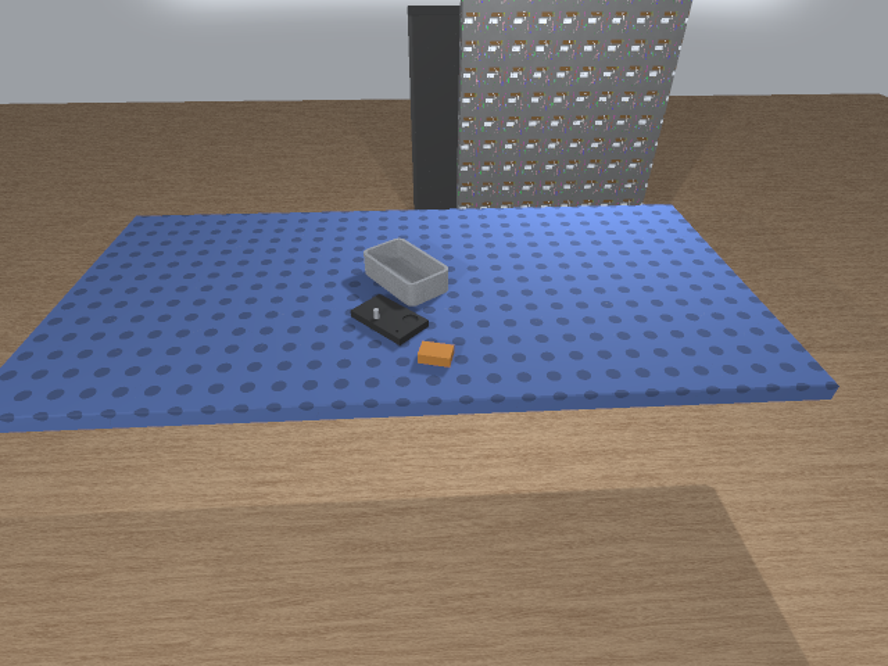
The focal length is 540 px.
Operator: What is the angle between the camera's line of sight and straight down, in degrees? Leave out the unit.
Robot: 52
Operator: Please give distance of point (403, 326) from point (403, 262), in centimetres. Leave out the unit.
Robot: 20.7
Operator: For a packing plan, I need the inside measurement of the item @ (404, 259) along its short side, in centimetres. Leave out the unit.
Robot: 7.6
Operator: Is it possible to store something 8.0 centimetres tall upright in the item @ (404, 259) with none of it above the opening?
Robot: no
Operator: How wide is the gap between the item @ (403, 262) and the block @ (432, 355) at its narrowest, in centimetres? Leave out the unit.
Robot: 11.5
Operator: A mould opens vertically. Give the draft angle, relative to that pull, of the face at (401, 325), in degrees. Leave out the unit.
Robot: 86
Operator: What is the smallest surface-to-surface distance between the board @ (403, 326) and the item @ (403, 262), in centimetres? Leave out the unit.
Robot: 2.0
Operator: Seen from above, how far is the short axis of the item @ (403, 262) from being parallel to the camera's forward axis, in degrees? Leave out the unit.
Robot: 51
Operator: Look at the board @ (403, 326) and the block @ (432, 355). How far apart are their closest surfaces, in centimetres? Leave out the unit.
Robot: 3.1
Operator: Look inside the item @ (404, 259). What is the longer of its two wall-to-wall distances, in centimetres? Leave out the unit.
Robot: 13.8
